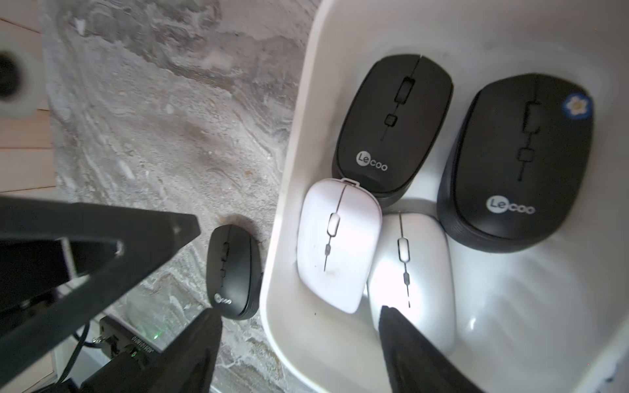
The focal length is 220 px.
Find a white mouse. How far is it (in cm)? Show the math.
Position in the image: (336, 244)
Endpoints: (297, 233), (374, 253)
Span in the image = √((374 - 297)² + (253 - 233)²) = 80 px
True span ≈ 5.4 cm
Depth = focal length × true span / span in the image = 220 × 5.4 / 80 = 14.8 cm
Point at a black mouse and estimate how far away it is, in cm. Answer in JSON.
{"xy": [233, 271], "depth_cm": 21.5}
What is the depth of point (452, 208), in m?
0.134
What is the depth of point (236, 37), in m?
0.205
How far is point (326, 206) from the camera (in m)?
0.147
